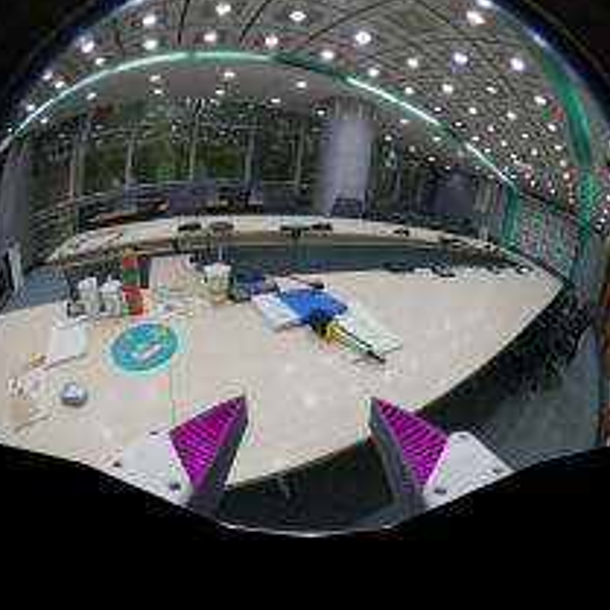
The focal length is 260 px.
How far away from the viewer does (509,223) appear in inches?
253.81

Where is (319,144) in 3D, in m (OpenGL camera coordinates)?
(0.262, 3.026, -4.127)

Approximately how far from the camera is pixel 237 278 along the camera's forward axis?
98.7cm

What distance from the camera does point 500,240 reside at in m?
6.921

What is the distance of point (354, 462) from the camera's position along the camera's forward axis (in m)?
1.156

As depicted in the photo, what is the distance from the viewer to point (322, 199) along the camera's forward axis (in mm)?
4340

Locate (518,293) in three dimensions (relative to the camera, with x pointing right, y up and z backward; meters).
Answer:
(1.874, 0.105, -1.650)

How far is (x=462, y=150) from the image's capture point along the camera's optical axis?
494.8 centimetres

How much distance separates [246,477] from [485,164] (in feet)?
28.564

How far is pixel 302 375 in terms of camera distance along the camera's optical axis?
0.627m

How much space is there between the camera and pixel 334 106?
358.1 cm

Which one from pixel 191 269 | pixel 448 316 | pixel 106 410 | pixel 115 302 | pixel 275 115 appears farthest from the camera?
pixel 275 115

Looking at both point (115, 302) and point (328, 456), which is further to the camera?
point (115, 302)

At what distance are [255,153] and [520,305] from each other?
570.4 centimetres

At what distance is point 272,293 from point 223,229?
117.4 centimetres

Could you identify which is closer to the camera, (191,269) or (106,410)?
(106,410)

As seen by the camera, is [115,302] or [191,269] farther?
[191,269]

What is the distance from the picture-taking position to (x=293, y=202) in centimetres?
348.0

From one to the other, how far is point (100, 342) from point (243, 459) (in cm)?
57.7

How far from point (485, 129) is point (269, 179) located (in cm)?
515.9

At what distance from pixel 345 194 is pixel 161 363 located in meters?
4.302

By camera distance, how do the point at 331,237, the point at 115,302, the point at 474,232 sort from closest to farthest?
the point at 115,302 < the point at 331,237 < the point at 474,232

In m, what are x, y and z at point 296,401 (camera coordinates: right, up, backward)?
(-0.020, -0.216, -0.546)
